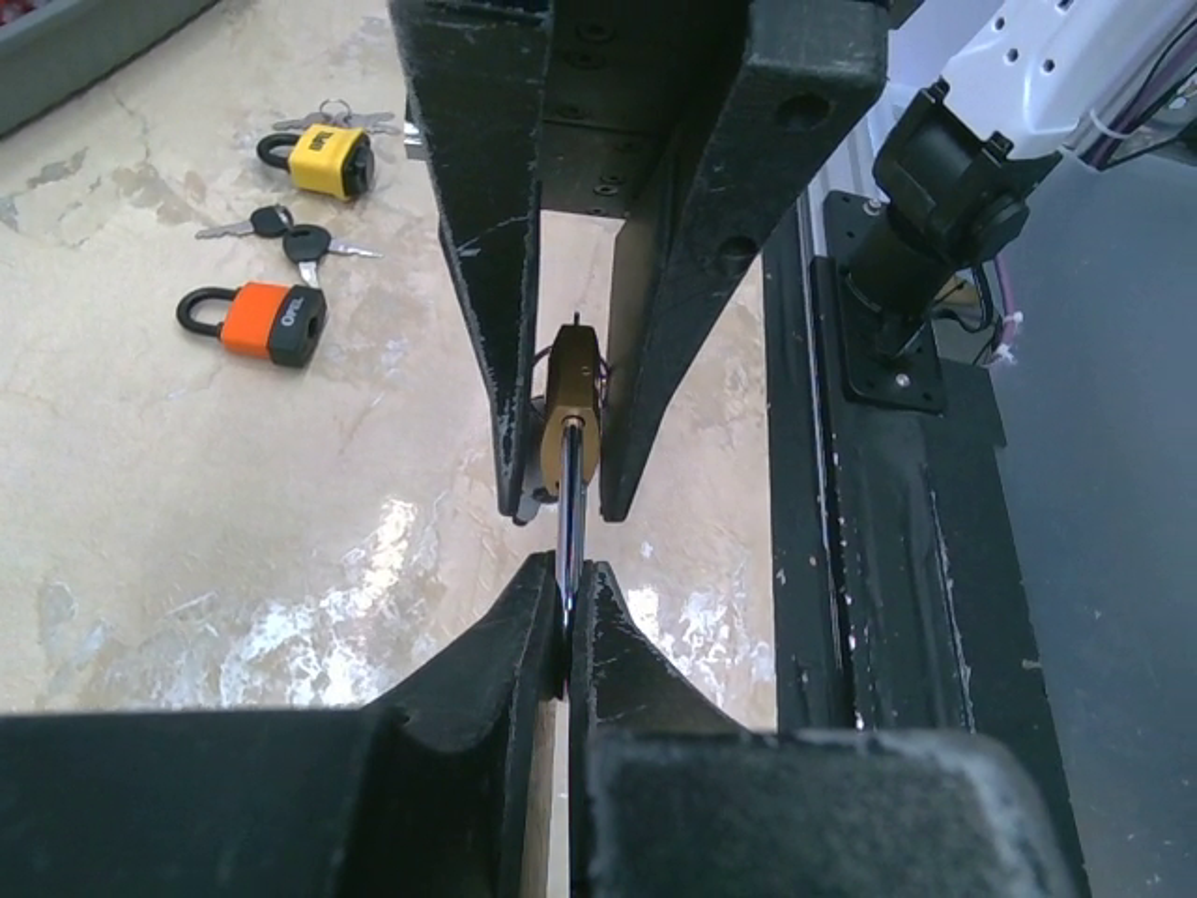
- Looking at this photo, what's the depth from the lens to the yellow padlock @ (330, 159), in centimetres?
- ~43.6 centimetres
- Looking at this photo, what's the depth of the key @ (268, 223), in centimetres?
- ~43.0 centimetres
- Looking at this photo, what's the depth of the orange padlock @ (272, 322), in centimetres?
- ~37.7 centimetres
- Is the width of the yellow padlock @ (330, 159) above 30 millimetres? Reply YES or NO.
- YES
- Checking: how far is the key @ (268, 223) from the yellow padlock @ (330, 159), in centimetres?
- ~5.3 centimetres
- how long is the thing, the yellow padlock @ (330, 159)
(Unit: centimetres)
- ~7.2 centimetres
